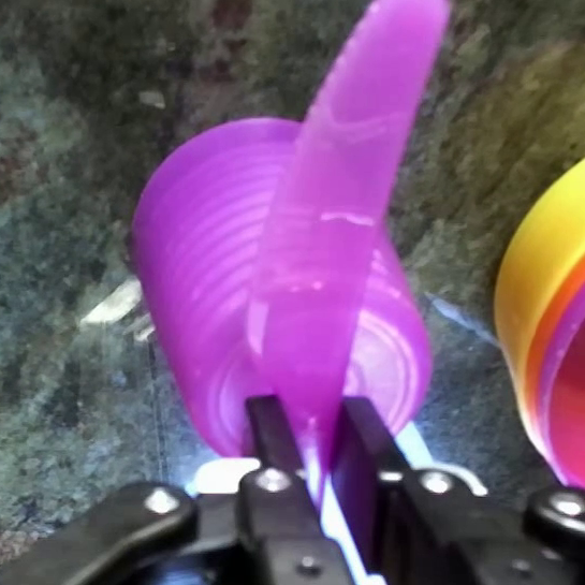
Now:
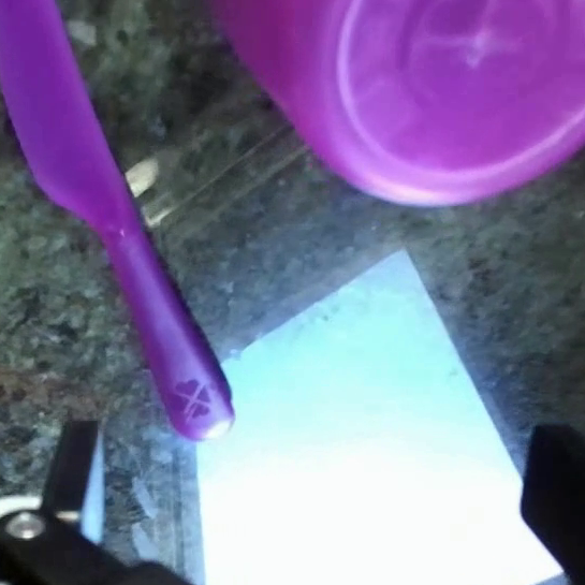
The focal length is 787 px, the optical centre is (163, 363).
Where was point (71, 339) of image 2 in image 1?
[63, 530]
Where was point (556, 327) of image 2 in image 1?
hidden
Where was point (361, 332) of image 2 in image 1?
hidden
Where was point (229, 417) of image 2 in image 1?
hidden
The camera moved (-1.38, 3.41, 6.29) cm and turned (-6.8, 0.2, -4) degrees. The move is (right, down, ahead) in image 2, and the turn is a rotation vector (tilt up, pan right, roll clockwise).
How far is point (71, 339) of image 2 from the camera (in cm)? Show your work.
In image 1: (63, 530)
Lens distortion: small
Without the rotation = (63, 530) rotated by (6.8, -0.2, 4) degrees = (54, 427)
Disparity in y = 427 - 339 = 88 px
Pixels from centre = 427 - 363 = 64 px
Depth = (focal length * move down - pixels from centre * move ahead) / disparity = (787 * 3.41 - 64 * 6.29) / 88 = (2683.67 - 402.56) / 88 = 2281.11 / 88 = 25.9 cm
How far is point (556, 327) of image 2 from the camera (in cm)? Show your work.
In image 1: hidden, so can't triangulate
Estimated depth ~ 25.8 cm
